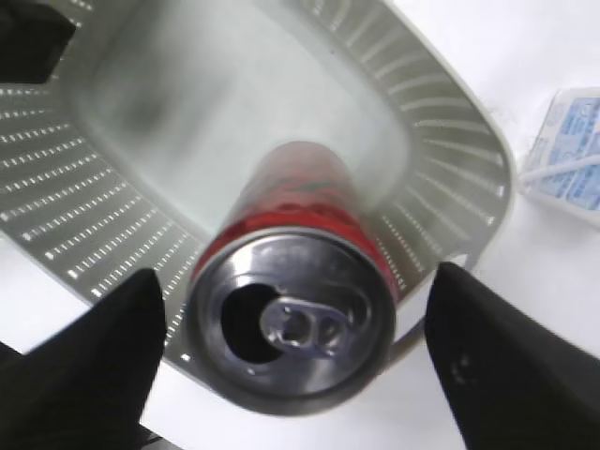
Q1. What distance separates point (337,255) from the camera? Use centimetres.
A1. 9.5 centimetres

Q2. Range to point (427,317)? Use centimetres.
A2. 12.1 centimetres

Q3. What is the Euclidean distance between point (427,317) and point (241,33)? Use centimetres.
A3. 19.8 centimetres

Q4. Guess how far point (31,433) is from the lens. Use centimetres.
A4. 6.3 centimetres

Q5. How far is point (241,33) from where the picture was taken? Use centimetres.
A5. 25.8 centimetres

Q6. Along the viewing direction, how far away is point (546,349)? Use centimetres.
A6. 7.9 centimetres

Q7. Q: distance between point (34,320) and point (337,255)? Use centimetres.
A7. 30.2 centimetres

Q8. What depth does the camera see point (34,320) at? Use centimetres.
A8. 31.8 centimetres

